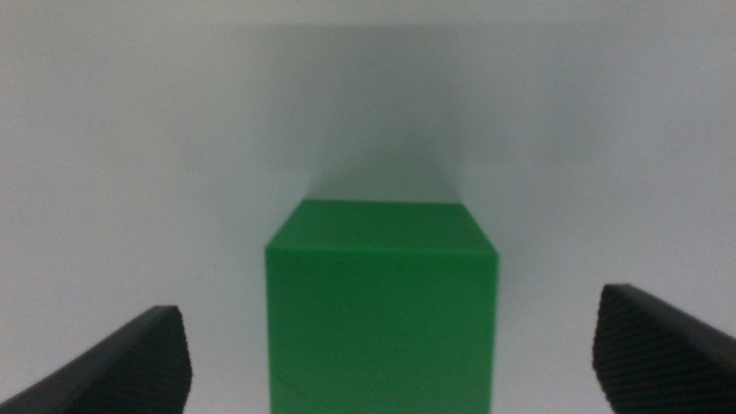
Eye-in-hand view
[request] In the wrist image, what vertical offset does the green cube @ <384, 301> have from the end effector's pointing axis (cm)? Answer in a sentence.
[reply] Offset is 0.6 centimetres up.
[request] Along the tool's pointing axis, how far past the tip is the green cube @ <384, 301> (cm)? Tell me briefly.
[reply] About 0.9 centimetres.
